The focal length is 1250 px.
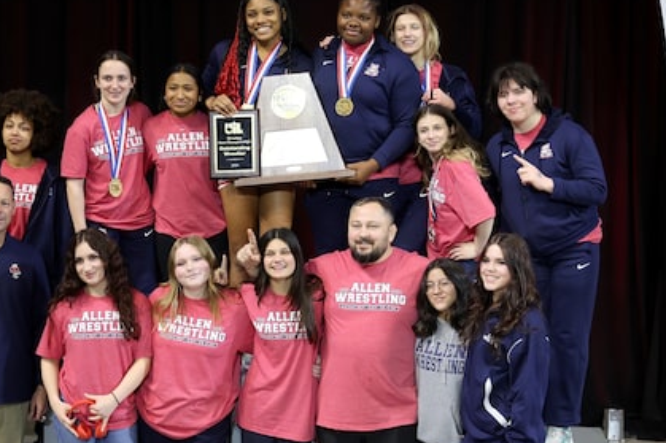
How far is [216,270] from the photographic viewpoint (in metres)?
4.59

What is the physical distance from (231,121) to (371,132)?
0.55 meters

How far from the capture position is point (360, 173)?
475 centimetres

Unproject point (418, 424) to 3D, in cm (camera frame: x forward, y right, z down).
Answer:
(435, 30, 71)

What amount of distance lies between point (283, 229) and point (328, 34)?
260 cm

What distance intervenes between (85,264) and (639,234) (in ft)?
11.6

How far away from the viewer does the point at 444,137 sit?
4637 mm

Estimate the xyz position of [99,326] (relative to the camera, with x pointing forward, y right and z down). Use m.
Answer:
(4.44, -0.83, 0.37)

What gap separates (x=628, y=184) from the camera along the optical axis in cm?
688

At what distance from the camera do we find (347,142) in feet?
16.0

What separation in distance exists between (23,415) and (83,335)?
455 mm

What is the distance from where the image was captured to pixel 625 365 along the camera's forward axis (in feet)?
22.7

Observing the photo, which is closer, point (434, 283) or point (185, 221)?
point (434, 283)

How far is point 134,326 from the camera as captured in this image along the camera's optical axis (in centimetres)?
444

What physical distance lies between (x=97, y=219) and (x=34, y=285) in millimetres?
526

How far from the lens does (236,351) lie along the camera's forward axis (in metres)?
4.48

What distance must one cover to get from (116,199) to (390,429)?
1515 mm

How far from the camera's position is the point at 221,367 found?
4.44 meters

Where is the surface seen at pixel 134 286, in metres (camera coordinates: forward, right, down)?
(5.01, -0.80, 0.26)
